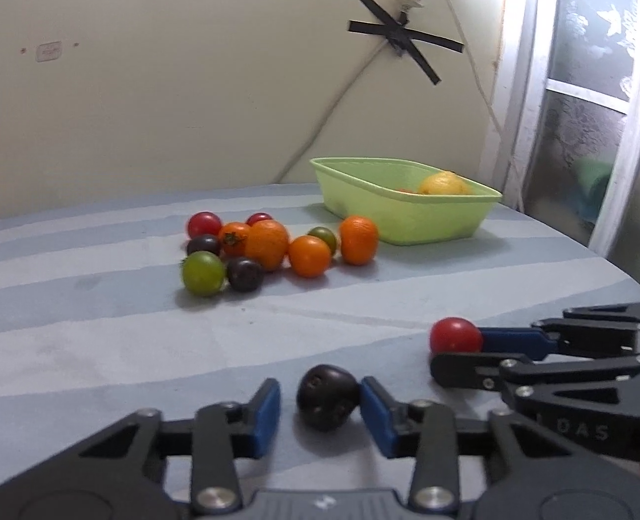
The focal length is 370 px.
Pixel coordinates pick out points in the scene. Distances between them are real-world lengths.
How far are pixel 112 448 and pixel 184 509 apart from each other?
0.029m

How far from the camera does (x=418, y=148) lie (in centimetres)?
61.5

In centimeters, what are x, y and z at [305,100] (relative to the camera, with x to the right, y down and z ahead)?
(-2.2, -23.0, 49.7)

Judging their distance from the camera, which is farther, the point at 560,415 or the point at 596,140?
the point at 596,140

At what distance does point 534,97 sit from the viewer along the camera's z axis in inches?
22.78

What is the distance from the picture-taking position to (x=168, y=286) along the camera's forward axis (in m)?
0.235

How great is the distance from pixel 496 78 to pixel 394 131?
0.268m

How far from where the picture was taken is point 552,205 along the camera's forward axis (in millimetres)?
599

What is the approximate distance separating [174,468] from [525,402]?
0.442 feet

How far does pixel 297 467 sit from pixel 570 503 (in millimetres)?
109

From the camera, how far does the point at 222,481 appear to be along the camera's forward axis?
2.36 inches

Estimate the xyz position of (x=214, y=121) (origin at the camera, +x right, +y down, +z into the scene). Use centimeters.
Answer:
(-13.9, -18.8, 45.7)

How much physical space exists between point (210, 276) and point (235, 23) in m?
0.374

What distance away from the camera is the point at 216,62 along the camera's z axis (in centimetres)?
42.1

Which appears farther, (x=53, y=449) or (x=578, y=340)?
(x=578, y=340)

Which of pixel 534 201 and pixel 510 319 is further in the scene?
pixel 534 201

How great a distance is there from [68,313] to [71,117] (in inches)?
12.40

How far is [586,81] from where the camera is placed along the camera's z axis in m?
0.473

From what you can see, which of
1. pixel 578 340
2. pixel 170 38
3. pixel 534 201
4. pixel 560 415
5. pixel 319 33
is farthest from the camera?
pixel 534 201

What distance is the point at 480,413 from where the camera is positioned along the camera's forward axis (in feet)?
0.533

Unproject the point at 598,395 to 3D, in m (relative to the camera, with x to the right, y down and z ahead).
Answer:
(0.096, 0.043, 0.094)

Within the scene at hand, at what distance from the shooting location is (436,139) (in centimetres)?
62.3

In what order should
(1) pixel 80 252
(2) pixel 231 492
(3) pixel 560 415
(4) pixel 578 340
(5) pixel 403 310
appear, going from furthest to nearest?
(1) pixel 80 252, (5) pixel 403 310, (4) pixel 578 340, (3) pixel 560 415, (2) pixel 231 492
